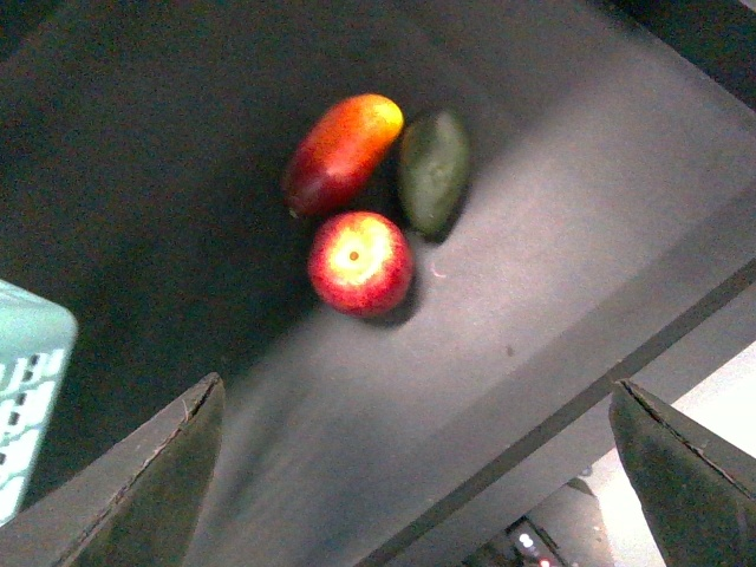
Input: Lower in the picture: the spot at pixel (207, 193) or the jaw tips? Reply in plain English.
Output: In the picture, the jaw tips appear lower than the spot at pixel (207, 193).
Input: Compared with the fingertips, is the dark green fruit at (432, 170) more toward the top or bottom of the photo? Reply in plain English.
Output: The dark green fruit at (432, 170) is closer to the top edge than the fingertips.
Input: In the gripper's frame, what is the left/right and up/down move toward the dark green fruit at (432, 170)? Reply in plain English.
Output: It's 32 mm to the right and 31 mm down in the gripper's frame.
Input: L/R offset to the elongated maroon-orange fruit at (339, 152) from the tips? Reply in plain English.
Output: About 40 mm to the left, I think.
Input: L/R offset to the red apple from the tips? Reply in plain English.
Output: About 20 mm to the left, I think.
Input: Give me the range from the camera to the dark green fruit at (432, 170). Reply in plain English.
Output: 356 mm, roughly.
